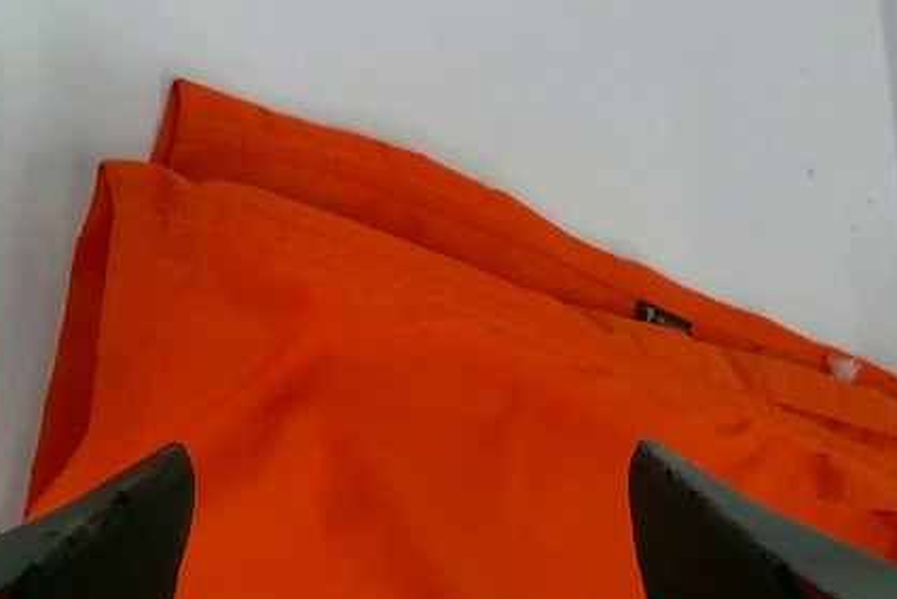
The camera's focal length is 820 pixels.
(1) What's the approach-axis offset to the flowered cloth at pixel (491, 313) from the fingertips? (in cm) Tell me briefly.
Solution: No flowered cloth in view, so I can't say.
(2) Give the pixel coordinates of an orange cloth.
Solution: (411, 377)
